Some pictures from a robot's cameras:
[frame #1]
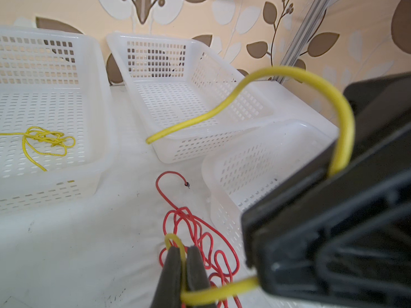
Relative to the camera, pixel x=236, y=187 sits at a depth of 310 mm.
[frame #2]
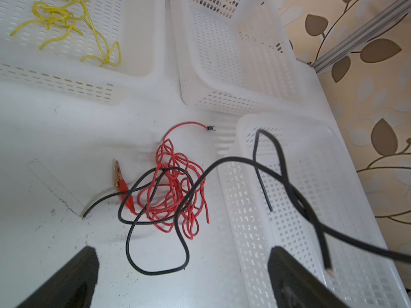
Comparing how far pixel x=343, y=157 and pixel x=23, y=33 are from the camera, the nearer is pixel x=23, y=33.
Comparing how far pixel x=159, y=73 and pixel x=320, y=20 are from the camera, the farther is pixel x=320, y=20.
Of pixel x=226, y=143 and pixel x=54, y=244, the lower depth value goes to pixel x=54, y=244.
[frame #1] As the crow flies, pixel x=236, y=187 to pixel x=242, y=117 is 174 mm.
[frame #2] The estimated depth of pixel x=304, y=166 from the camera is 420 mm.
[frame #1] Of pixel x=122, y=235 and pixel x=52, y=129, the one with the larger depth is pixel x=52, y=129.
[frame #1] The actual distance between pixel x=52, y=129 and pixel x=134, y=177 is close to 172 mm.
